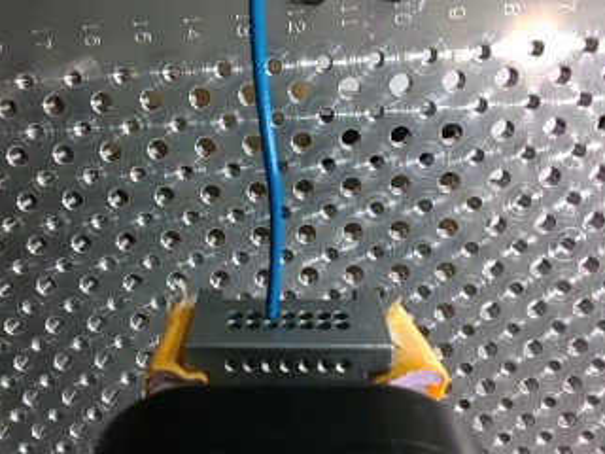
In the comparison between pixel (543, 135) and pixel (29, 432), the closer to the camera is pixel (543, 135).
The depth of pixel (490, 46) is 0.222 m.
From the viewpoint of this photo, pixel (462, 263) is 0.251 m away.
